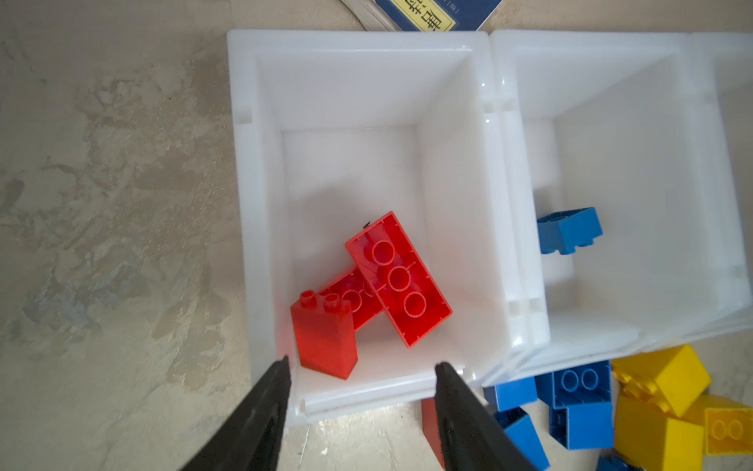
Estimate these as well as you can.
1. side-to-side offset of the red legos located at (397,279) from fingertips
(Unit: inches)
right 0.8
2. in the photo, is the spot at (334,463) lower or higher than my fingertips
lower
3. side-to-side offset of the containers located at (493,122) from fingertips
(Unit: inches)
right 2.5
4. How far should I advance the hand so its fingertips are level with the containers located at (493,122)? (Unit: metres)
0.070
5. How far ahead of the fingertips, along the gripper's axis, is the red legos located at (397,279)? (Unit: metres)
0.060
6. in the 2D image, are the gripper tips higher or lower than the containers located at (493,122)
lower
